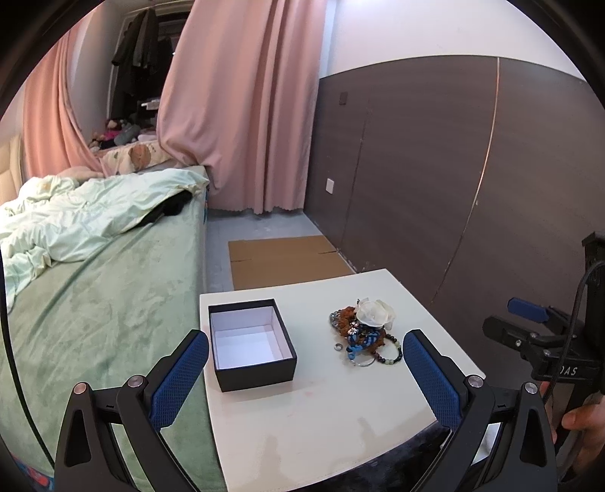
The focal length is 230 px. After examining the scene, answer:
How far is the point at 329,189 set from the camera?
154.2 cm

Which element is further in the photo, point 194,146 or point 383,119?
point 194,146

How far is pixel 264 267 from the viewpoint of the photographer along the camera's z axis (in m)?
1.293

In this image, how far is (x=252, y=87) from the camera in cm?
123.2

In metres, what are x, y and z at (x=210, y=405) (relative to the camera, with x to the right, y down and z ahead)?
(-0.123, 0.186, 0.245)

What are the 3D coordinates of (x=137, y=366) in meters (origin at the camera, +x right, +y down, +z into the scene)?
(-0.257, 0.158, 0.264)

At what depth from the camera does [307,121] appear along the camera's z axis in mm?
1530

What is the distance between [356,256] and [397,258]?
0.336 meters

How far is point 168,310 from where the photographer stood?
0.375 meters

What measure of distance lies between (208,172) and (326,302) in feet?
4.847

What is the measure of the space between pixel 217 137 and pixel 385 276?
4.844ft

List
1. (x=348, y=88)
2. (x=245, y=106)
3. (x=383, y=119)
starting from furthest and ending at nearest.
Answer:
(x=245, y=106) > (x=348, y=88) > (x=383, y=119)

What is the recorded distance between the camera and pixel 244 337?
354 mm

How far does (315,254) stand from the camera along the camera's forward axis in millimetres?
1466

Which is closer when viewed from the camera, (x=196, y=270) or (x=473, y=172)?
(x=196, y=270)

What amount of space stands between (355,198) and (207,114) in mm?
1131

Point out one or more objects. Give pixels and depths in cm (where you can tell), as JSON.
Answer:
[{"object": "dark panelled wall", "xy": [453, 170], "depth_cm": 65.2}, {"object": "green cover", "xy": [94, 302]}, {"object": "small white table", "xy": [321, 412], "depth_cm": 26.3}]

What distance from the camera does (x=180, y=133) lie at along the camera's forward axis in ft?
3.925
